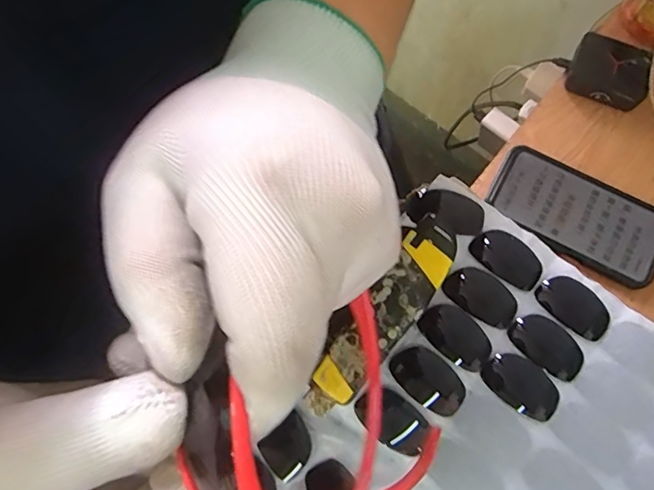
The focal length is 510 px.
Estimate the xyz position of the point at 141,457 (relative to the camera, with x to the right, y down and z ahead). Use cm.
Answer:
(-4.7, 5.4, 13.9)

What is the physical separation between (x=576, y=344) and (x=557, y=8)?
21.32 inches

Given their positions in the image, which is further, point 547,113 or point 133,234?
point 547,113

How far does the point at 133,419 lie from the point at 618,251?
0.442m

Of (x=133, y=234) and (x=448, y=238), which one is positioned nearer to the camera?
(x=133, y=234)

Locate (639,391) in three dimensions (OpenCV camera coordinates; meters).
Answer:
(0.220, 0.104, 0.340)

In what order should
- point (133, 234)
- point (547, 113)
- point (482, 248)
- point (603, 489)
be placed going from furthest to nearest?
point (547, 113) > point (482, 248) > point (603, 489) > point (133, 234)

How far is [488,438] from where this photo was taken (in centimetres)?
34.3

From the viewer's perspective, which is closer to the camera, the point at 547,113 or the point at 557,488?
the point at 557,488

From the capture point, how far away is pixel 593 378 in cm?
34.7

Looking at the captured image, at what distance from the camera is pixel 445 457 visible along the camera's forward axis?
344mm

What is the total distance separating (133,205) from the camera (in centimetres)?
14.4

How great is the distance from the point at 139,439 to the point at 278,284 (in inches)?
2.28

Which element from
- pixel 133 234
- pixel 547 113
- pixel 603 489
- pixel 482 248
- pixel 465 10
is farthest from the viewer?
pixel 465 10

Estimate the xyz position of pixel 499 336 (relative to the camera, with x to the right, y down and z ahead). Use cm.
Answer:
(12.5, 6.6, 35.9)

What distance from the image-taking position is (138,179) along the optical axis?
0.479 ft

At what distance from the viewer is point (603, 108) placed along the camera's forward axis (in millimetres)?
489

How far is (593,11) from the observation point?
632mm

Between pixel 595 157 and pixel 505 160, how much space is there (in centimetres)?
8.9

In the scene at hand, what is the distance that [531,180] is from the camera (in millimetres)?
467

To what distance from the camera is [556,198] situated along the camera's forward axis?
46.0 cm

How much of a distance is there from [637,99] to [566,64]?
7.9 cm

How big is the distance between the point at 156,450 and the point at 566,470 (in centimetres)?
29.9
